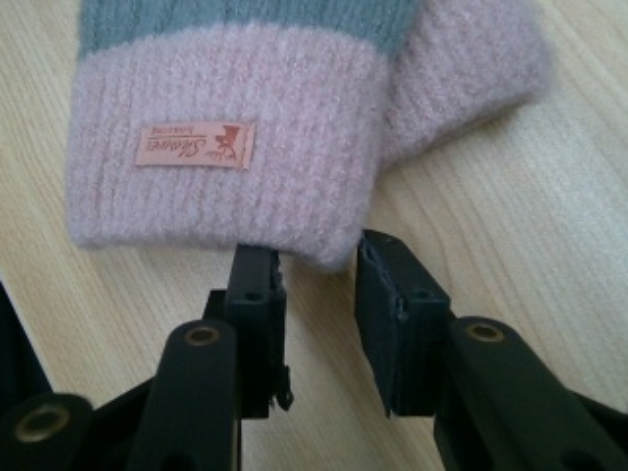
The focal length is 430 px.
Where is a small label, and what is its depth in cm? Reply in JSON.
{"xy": [212, 142], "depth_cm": 10.1}
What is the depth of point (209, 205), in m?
0.101
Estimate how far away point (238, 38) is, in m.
0.100
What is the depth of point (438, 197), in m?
0.116
